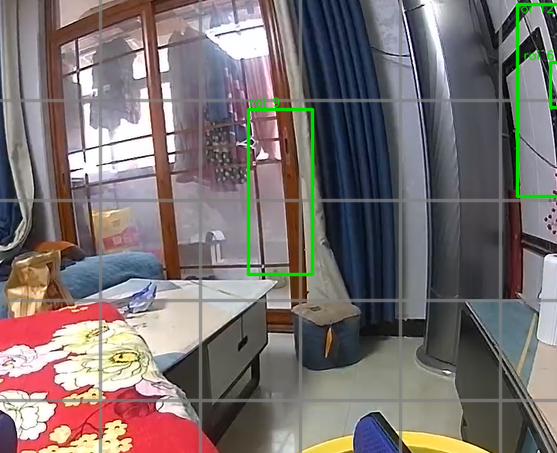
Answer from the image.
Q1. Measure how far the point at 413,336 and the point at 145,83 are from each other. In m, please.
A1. 2.21

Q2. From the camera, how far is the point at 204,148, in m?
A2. 2.56

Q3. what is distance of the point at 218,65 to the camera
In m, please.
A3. 2.48

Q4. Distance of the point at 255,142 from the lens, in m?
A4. 2.48

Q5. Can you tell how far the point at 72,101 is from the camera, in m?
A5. 2.67

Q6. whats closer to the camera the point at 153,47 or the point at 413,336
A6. point at 413,336

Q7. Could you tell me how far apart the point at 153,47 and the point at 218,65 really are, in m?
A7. 0.44

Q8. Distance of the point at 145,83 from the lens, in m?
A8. 2.55

